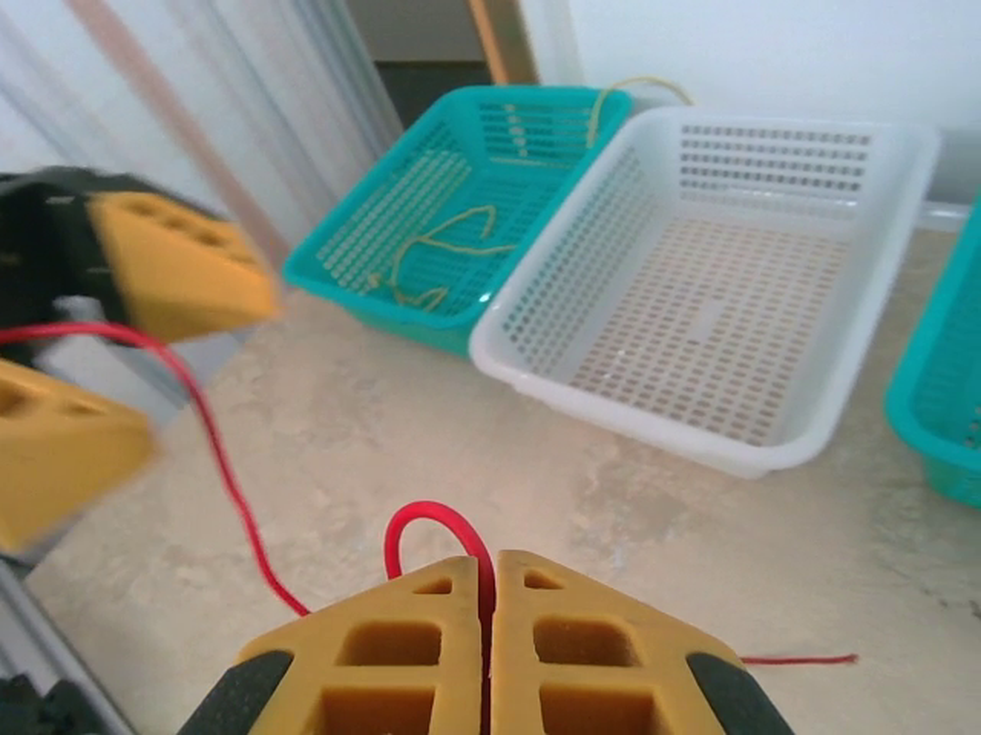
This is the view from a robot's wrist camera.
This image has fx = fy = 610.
Question: Say which is more distant from the camera: the white basket @ x=693, y=307 or the teal basket @ x=498, y=153.
Answer: The teal basket

Question: Exceeds 100 millimetres in width: the white basket @ x=693, y=307? Answer yes or no.
Answer: Yes

Question: What's the spatial distance between the teal basket @ x=498, y=153 and the white basket @ x=693, y=307 in millimeters? A rough figure will do.
Answer: Roughly 360 millimetres

